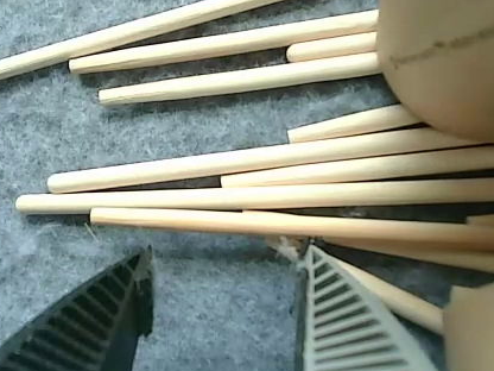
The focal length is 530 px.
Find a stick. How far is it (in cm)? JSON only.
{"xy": [413, 139], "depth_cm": 13.0}
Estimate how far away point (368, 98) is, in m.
0.137
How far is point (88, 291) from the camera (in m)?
0.109
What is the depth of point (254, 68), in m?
0.145
